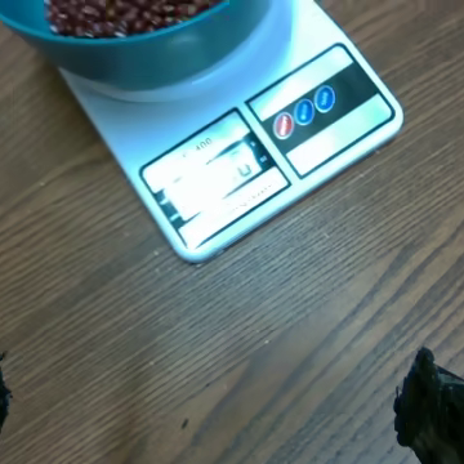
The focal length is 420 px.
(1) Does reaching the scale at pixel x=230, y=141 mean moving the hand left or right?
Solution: right
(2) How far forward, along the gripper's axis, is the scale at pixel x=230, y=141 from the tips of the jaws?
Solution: 0.168 m
